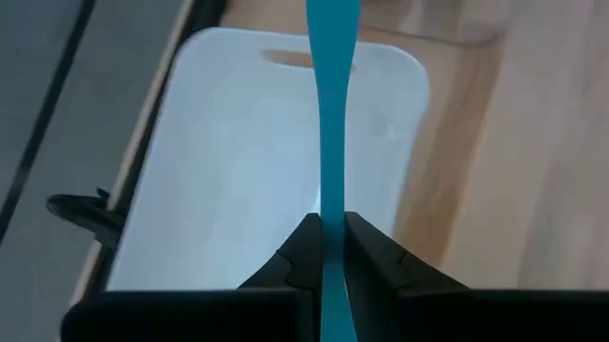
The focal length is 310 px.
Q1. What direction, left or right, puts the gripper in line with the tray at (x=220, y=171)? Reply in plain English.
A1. I'd say left.

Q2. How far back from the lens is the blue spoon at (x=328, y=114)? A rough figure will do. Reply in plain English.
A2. I'd estimate 4 in.

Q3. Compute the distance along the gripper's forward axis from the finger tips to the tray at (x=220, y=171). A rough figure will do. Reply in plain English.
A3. Roughly 5 in ahead of the tips.

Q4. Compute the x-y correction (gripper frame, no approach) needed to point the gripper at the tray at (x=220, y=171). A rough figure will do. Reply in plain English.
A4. Shift 3 in to the left and 1 in down.

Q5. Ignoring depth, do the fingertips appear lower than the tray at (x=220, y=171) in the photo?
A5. Yes.

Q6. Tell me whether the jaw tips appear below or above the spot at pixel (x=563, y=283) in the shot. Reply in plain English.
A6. In the shot, the jaw tips are above the spot at pixel (x=563, y=283).

